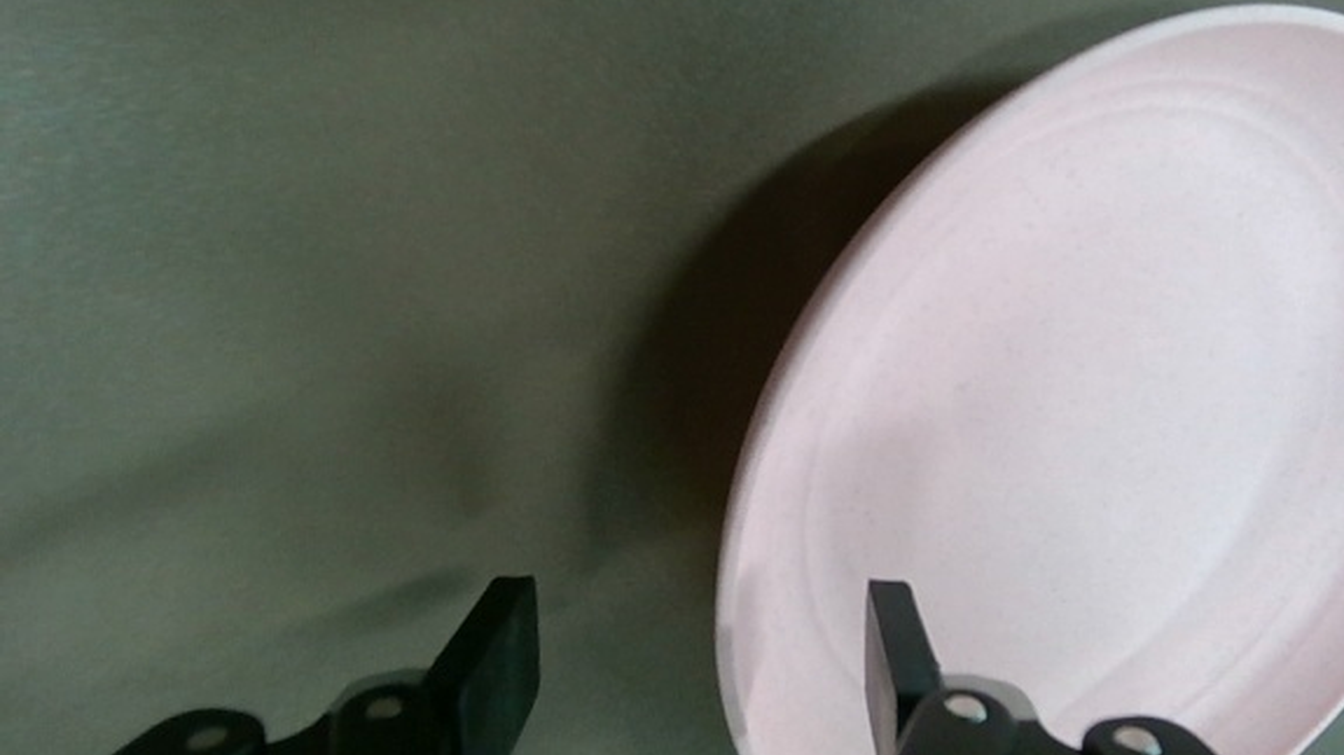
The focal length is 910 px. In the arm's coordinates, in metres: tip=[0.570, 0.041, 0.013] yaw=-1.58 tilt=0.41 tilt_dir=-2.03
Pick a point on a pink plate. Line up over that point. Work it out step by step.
Pink plate: pixel (1139, 386)
Spot straight below the gripper: (698, 658)
Offset right in the picture ~ 0.109 m
Offset up in the picture ~ 0.033 m
Picture right, in the arm's axes = (cos(yaw), sin(yaw)) = (cos(-1.58), sin(-1.58)) = (-0.009, -1.000)
Picture up, in the arm's axes = (-sin(yaw), cos(yaw)) = (1.000, -0.009)
Move = offset right * picture right + offset up * picture up = 0.109 * (-0.009, -1.000) + 0.033 * (1.000, -0.009) = (0.032, -0.109) m
New position = tip + move = (0.570, 0.041) + (0.032, -0.109) = (0.602, -0.068) m
Distance to move = sqrt(0.032**2 + (-0.109)**2) = 0.114 m
Lined up before the move (within 0.02 m)? 0.114 >= 0.02, so no
